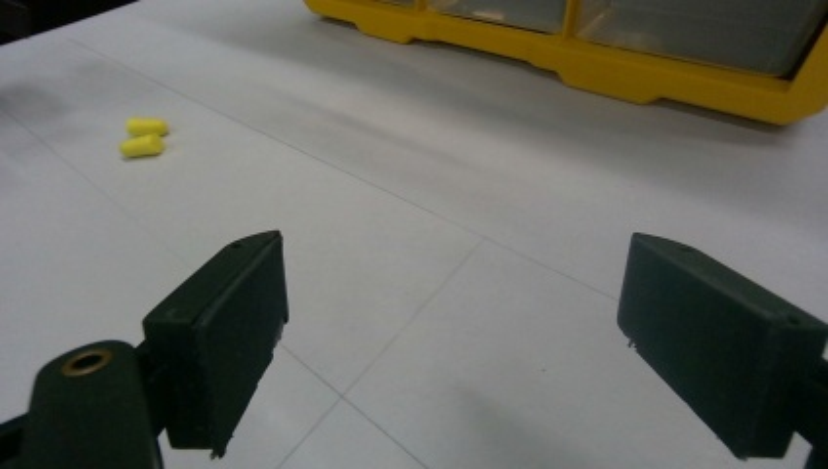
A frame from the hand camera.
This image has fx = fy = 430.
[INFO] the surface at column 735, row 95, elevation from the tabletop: 2.0 cm
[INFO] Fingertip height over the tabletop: 6.2 cm
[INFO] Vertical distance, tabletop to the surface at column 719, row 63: 2.9 cm
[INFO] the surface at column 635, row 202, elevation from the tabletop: 0.0 cm
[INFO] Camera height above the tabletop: 14.9 cm
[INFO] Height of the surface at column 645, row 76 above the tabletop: 2.0 cm
